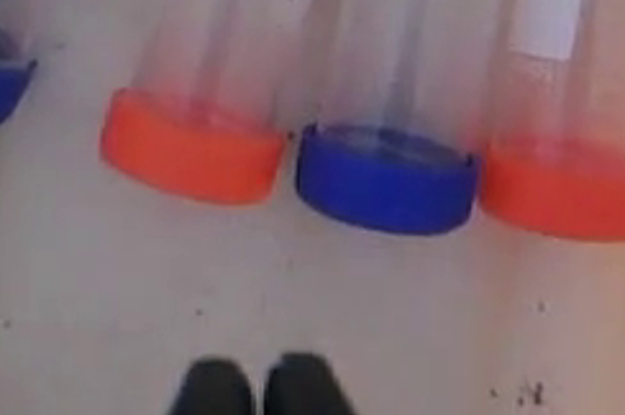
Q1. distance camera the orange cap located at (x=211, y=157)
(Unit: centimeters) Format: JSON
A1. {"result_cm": 22.7}

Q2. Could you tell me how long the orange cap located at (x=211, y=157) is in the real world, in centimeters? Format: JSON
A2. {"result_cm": 3.3}

